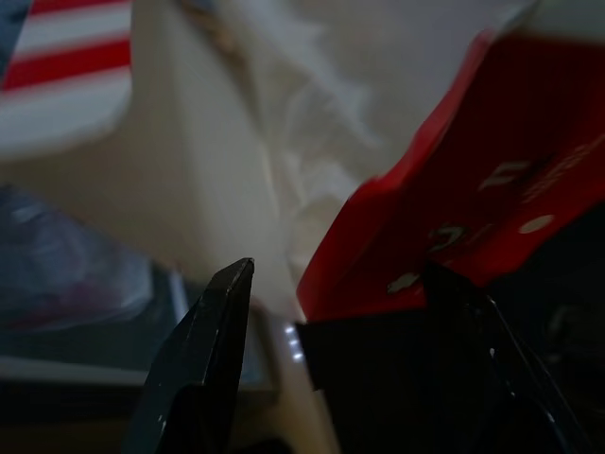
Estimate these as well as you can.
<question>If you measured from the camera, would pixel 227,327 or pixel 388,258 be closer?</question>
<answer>Pixel 227,327.</answer>
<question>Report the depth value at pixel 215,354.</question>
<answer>Around 70 mm.</answer>
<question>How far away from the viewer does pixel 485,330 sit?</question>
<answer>Around 74 mm.</answer>
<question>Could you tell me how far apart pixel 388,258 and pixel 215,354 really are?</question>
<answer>Around 53 mm.</answer>
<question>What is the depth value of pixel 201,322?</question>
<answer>Around 76 mm.</answer>
